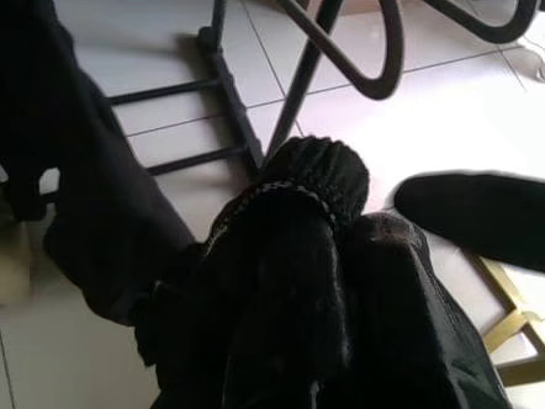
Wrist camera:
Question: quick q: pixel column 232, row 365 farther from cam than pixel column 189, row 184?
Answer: no

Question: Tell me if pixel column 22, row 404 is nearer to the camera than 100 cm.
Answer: yes

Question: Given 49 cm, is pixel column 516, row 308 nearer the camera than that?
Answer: no

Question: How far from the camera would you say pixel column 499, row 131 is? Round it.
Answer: approximately 107 cm

